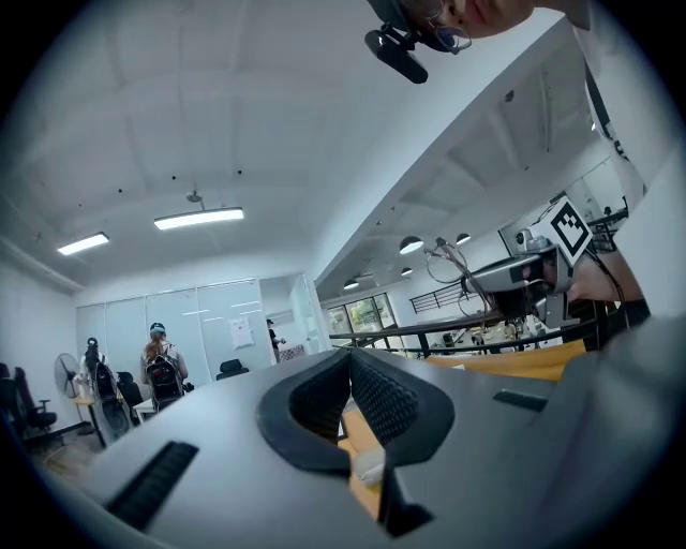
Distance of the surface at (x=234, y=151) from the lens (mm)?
around 1699 millimetres
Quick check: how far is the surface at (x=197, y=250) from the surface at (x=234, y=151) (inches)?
around 76.5 inches
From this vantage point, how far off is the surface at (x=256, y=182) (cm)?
around 228.8 centimetres
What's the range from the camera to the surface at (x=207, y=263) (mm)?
around 2475 millimetres
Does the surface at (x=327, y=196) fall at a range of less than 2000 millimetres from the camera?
no
